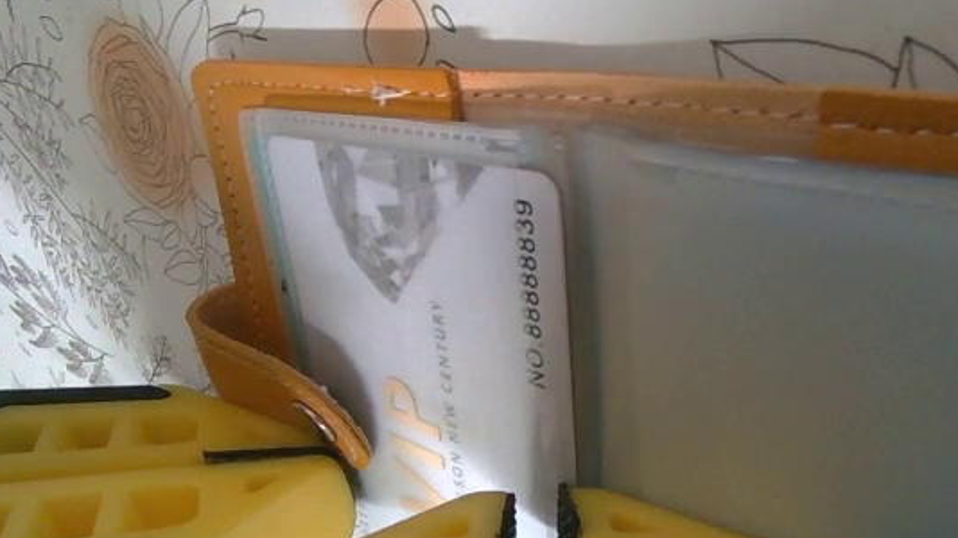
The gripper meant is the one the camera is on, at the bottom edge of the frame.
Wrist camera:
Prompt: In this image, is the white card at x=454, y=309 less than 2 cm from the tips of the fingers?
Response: No

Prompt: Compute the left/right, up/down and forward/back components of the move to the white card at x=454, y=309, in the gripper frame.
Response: 1.1 cm left; 2.5 cm up; 1.3 cm forward

